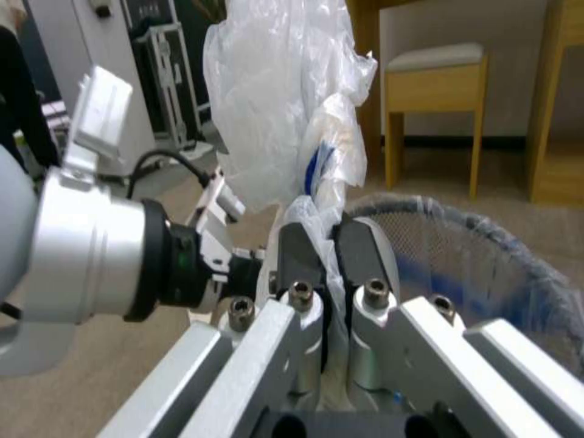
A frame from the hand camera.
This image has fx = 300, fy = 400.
Of the spot at (519, 137) and the spot at (553, 55), which is a longer way from the camera?
Answer: spot at (519, 137)
distance camera the spot at (364, 254)
Answer in cm. A rough figure will do. Just the number.
Answer: 11
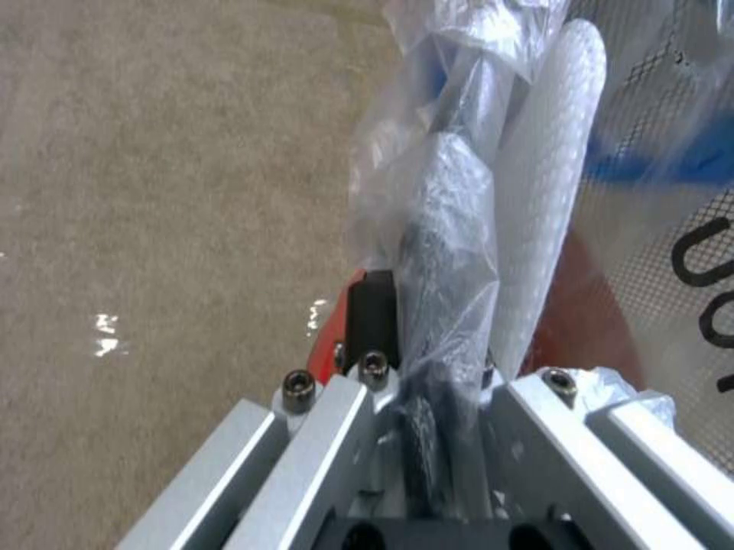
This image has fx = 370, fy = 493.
Of the spot at (170, 140) and the spot at (340, 76), which is a longer way from the camera?
Answer: spot at (340, 76)
distance camera the spot at (163, 116)
Answer in cm. A rough figure will do. Just the number.
Answer: 59
